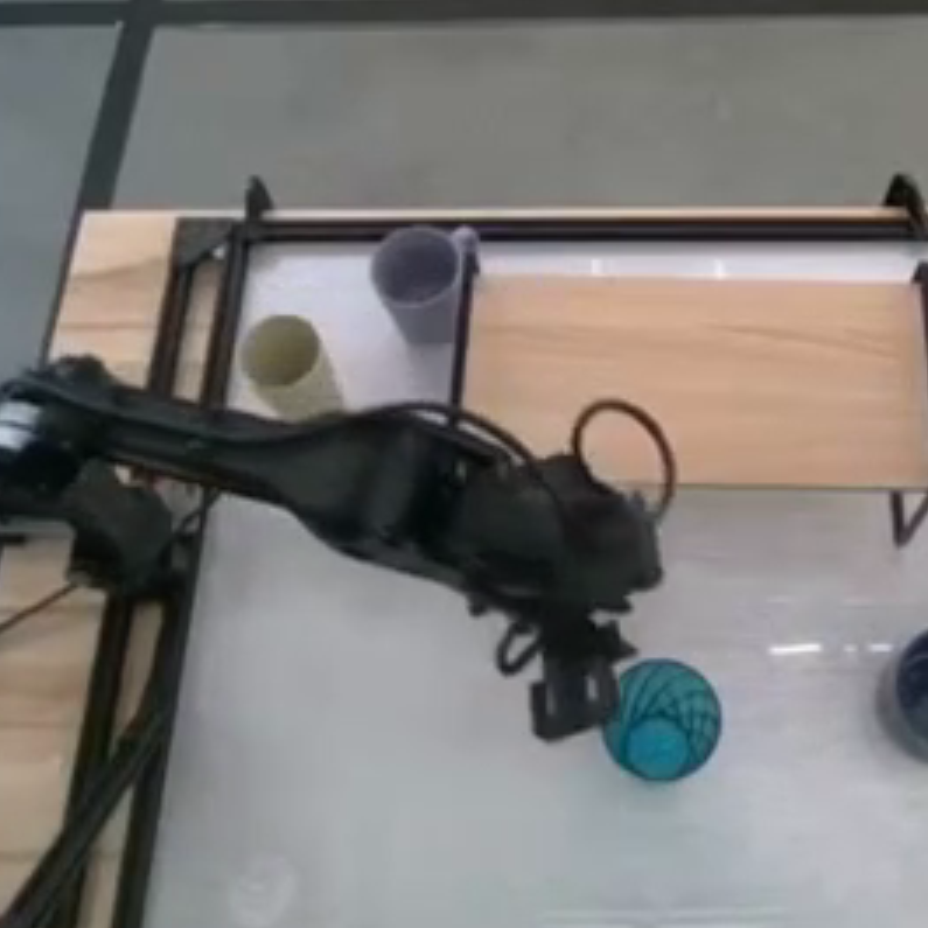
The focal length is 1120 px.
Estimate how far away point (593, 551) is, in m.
0.58
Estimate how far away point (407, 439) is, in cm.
58.6
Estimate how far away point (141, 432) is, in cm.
60.6
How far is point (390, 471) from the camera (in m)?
0.58
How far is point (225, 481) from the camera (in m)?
0.60
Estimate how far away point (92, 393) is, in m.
0.62
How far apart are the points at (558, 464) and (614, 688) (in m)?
0.16
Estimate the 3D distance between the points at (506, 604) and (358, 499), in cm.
13.2
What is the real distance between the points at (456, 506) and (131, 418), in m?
0.19
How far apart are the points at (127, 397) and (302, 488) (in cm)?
12.2
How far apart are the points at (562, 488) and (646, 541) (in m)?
0.09
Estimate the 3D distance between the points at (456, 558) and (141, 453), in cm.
18.0
